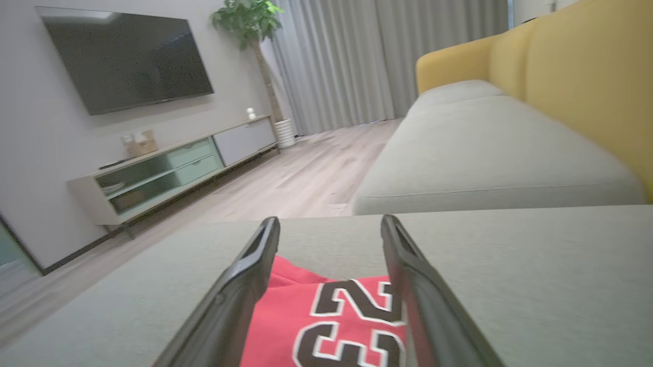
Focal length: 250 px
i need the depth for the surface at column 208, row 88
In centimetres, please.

Approx. 259.3 centimetres.

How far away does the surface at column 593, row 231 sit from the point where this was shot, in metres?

Approx. 0.265 metres.

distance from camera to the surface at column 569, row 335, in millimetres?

Approx. 174 millimetres.

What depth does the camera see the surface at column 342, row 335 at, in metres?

Approx. 0.185 metres.

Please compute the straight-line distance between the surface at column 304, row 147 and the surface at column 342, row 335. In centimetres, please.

Approx. 312.7 centimetres.

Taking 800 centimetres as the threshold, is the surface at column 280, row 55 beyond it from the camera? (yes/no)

No.

